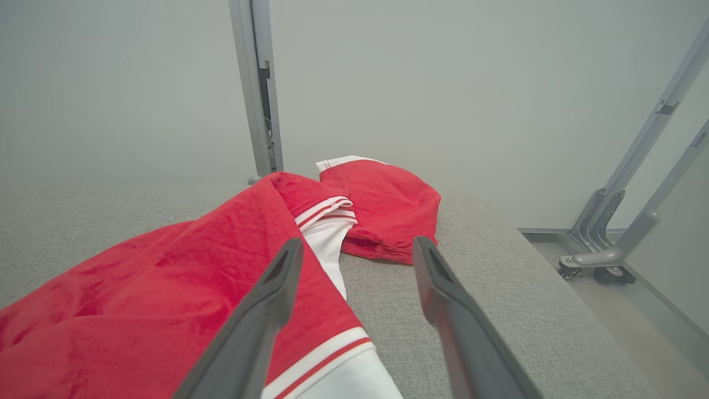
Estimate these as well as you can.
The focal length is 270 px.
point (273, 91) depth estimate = 611 mm.
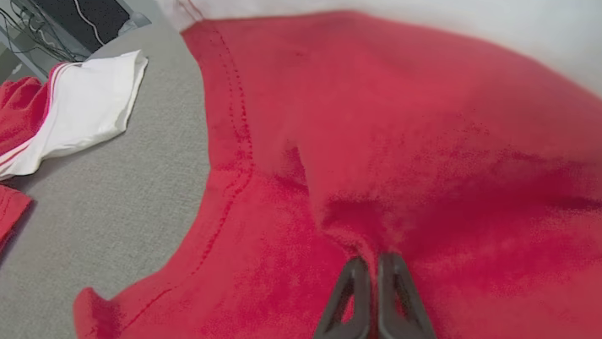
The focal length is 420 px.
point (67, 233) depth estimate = 284 mm.
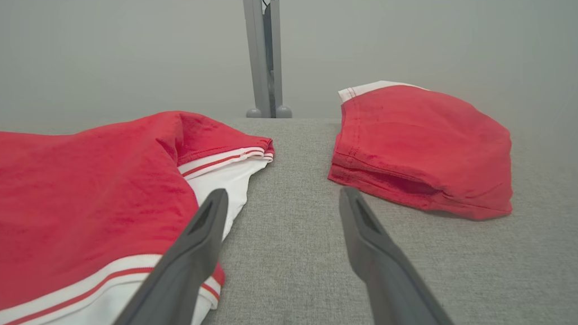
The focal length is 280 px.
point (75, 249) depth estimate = 183 mm.
